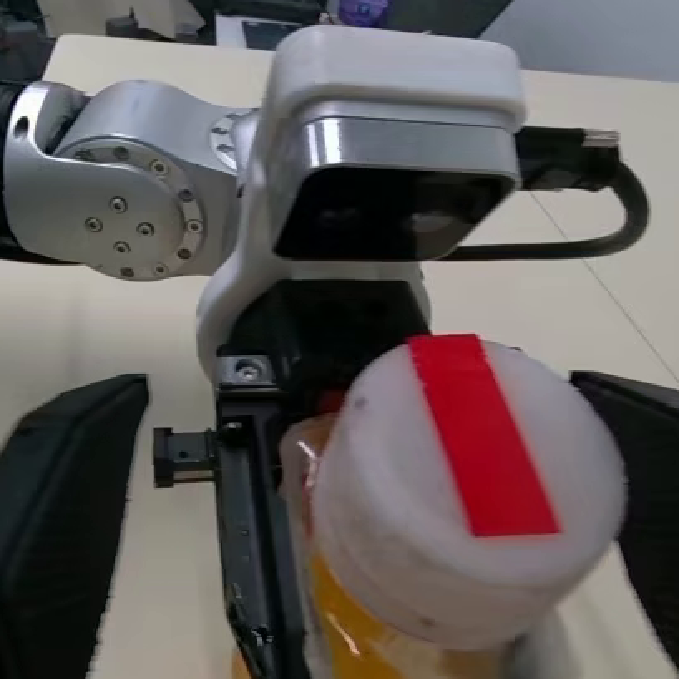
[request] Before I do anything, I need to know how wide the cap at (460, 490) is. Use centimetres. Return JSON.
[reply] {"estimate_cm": 3.4}
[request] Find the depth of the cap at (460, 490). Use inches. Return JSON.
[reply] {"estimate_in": 2.9}
